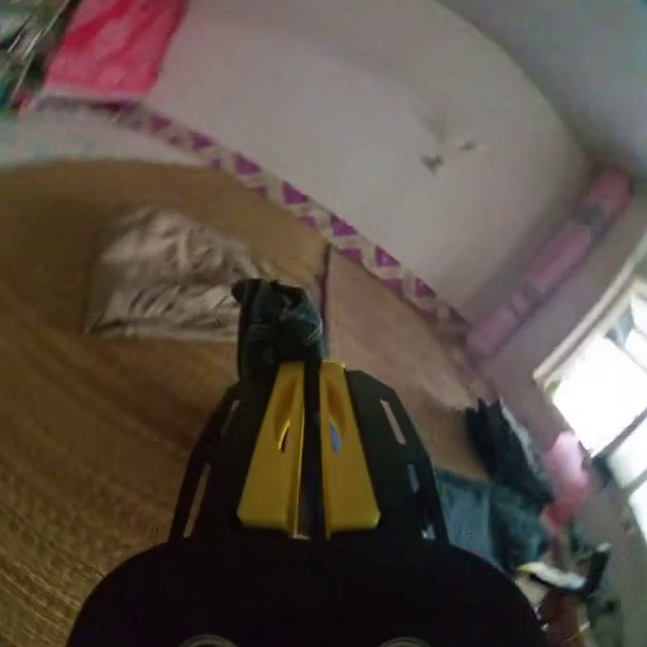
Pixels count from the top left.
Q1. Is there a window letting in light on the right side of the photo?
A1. Yes, there is.

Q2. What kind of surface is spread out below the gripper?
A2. It is a tan surface that looks like a woven mat.

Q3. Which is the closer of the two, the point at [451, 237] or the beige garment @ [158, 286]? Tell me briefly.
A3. The beige garment @ [158, 286], it seems.

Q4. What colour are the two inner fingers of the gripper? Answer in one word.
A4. Yellow

